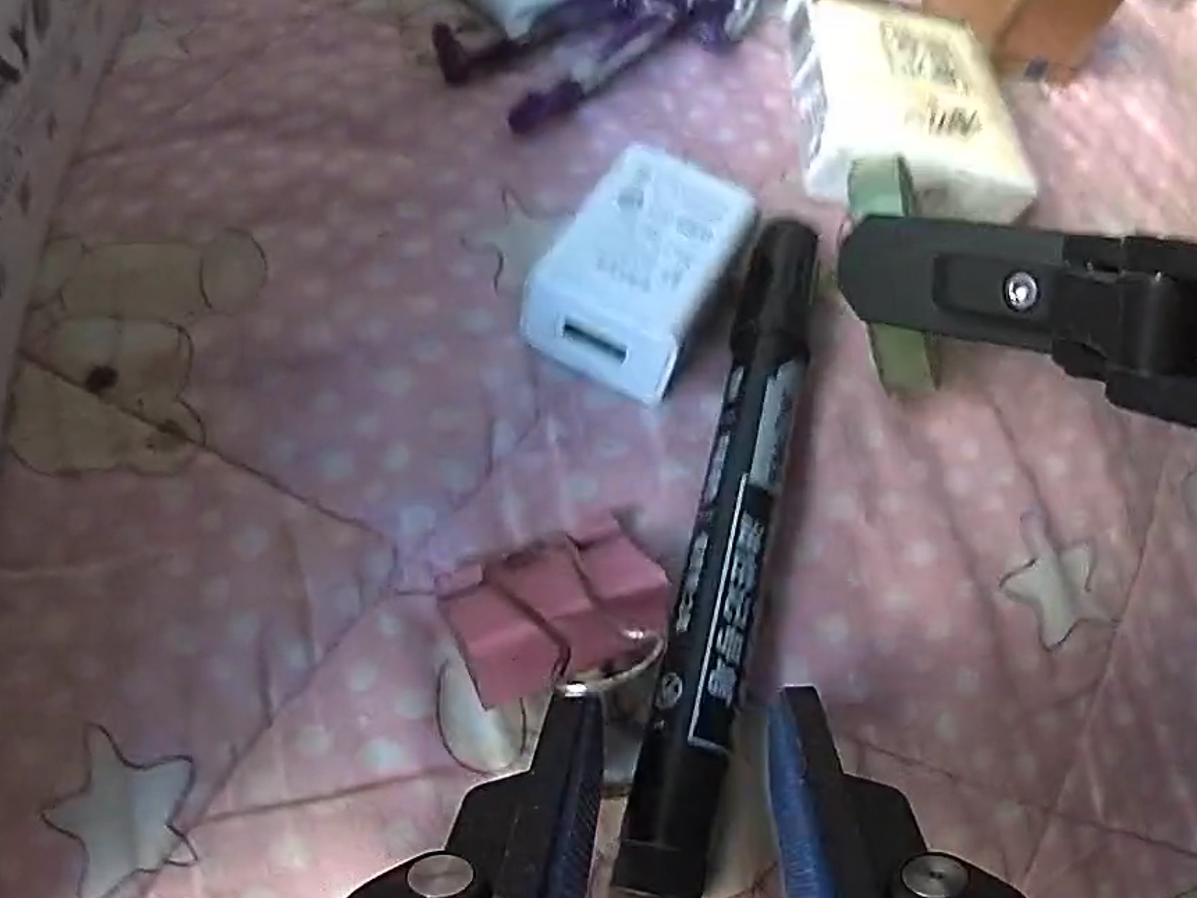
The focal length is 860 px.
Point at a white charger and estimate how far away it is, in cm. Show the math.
Pixel: (640, 286)
Endpoints: (561, 227), (707, 308)
Size in the image = sqrt((707 - 561)^2 + (308 - 227)^2) = 167 px
Physical size: about 3.0 cm
Distance = focal length * physical size / size in the image = 860 * 3.0 / 167 = 15.4 cm
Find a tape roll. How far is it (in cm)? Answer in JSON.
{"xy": [891, 362], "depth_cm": 16.8}
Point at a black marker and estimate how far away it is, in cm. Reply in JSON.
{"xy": [731, 543], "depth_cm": 13.9}
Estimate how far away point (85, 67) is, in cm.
14.5
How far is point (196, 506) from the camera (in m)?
0.128
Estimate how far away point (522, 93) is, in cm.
18.7
